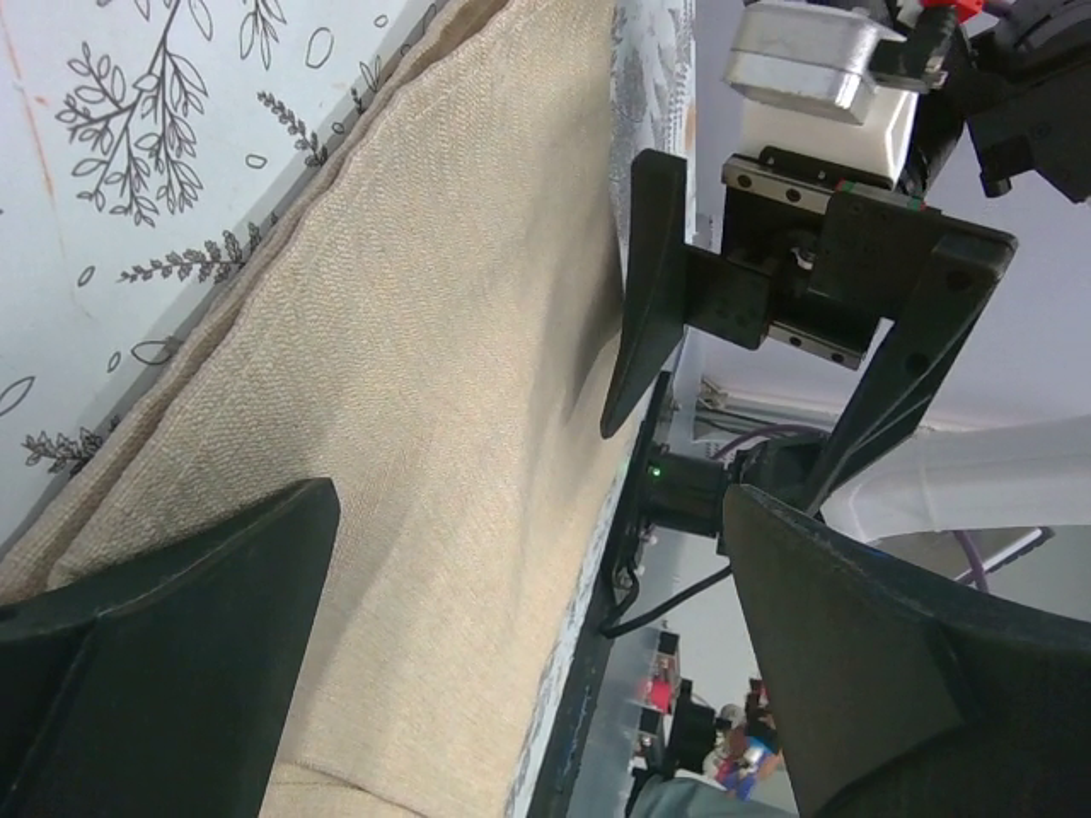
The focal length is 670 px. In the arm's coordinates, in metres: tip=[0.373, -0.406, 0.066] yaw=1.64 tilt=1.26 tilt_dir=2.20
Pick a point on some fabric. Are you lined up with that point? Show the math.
Fabric: pixel (411, 348)
Where the gripper would land if lowered vertically: (351, 464)
Error right in the picture ≈ 0.029 m
Error up in the picture ≈ 0.022 m
Picture right, in the arm's axes = (cos(yaw), sin(yaw)) = (cos(1.64), sin(1.64)) = (-0.069, 0.998)
Picture up, in the arm's axes = (-sin(yaw), cos(yaw)) = (-0.998, -0.069)
Move = error right · picture right + error up · picture up = 0.029 · (-0.069, 0.998) + 0.022 · (-0.998, -0.069) = (-0.024, 0.027) m
New position = tip + move = (0.373, -0.406) + (-0.024, 0.027) = (0.349, -0.379) m
Distance to move = √((-0.024)² + 0.027²) = 0.036 m
Lined up (within 0.02 m)? 0.036 ≥ 0.02, so no
